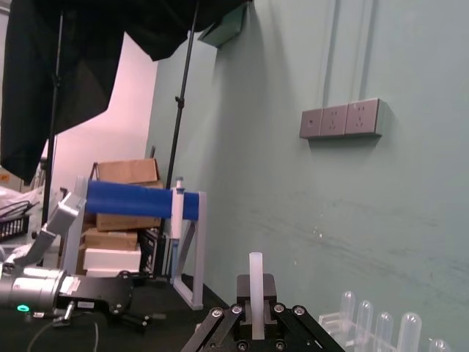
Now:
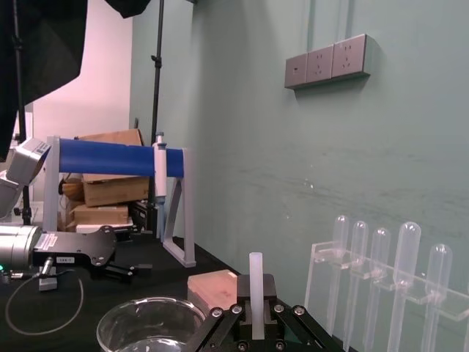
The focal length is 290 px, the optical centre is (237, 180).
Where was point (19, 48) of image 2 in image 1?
[57, 85]
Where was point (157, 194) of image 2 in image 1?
[172, 236]
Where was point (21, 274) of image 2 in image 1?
[43, 314]
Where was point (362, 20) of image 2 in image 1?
[375, 85]
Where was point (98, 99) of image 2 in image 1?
[119, 126]
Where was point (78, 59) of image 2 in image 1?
[108, 95]
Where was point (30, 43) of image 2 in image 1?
[67, 80]
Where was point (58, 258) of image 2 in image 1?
[79, 303]
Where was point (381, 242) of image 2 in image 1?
[384, 325]
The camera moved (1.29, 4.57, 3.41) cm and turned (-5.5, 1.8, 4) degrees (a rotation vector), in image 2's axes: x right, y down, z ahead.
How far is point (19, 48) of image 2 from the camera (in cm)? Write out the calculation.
In image 1: (57, 85)
Lens distortion: small
Without the rotation = (57, 85) rotated by (5.5, -1.8, -4) degrees = (30, 65)
Disparity in y = 65 - 48 = 17 px
Pixels from centre = 65 - 180 = -115 px
Depth = (focal length · move down - pixels from centre · move ahead) / disparity = (290 · 4.57 - (-115) · 3.41) / 17 = (1325.3 - (-392.15)) / 17 = 1717.45 / 17 = 101.0 cm
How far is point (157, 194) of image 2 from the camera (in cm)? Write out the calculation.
In image 1: (172, 236)
Lens distortion: small
Without the rotation = (172, 236) rotated by (5.5, -1.8, -4) degrees = (166, 213)
Disparity in y = 213 - 194 = 19 px
Pixels from centre = 213 - 180 = 33 px
Depth = (focal length · move down - pixels from centre · move ahead) / disparity = (290 · 4.57 - 33 · 3.41) / 19 = (1325.3 - 112.53) / 19 = 1212.77 / 19 = 63.8 cm
